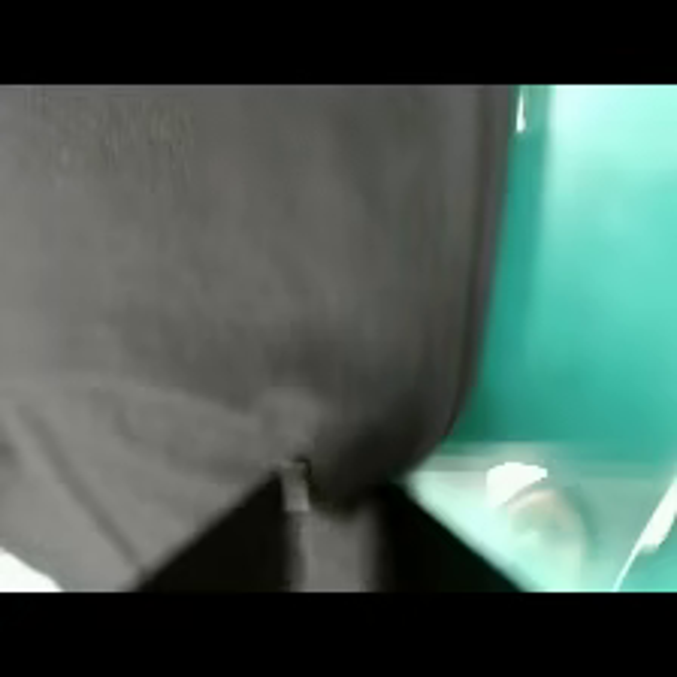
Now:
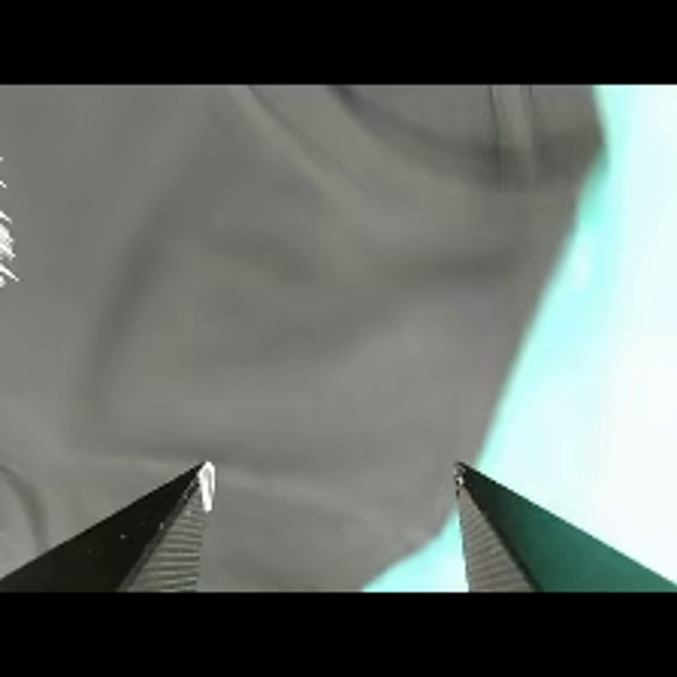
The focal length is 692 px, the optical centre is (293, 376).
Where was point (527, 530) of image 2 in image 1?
on the gripper
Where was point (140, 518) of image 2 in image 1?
on the gripper
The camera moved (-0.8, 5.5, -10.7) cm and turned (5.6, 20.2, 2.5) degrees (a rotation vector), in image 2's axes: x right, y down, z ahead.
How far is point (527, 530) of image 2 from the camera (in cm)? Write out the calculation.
Match in image 1: it moves with the camera, so can't triangulate
Depth by eye ≈ 12.4 cm
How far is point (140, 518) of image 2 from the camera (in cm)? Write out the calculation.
Match in image 1: it moves with the camera, so can't triangulate
Depth by eye ≈ 13.3 cm
